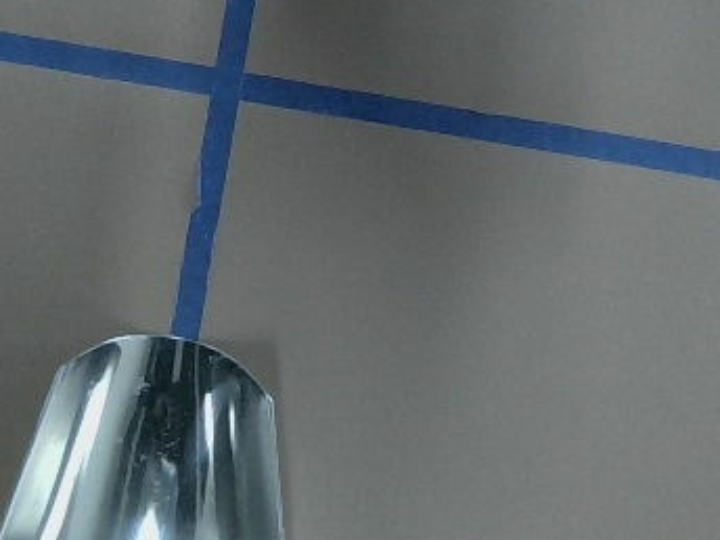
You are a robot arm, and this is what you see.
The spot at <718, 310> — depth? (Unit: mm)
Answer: 354 millimeters
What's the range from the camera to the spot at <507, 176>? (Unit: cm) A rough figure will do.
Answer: 34 centimeters
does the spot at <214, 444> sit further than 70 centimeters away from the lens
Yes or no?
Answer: no
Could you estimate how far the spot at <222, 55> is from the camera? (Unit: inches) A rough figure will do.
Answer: 13 inches
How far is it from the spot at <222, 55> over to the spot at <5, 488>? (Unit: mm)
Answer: 165 millimeters
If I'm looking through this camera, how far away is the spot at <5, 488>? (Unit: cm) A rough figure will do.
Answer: 32 centimeters
